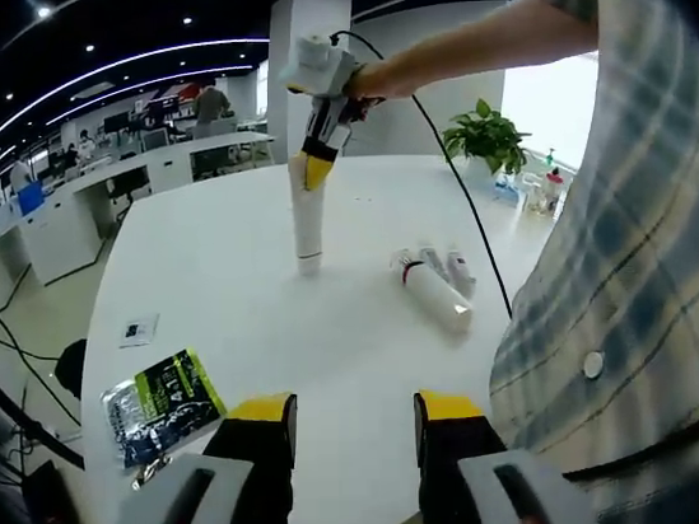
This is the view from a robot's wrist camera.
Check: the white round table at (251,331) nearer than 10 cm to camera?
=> no
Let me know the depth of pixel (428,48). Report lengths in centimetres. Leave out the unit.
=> 21.1
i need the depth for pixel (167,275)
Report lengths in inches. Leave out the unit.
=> 16.3
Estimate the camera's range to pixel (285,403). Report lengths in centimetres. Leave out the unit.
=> 9.1
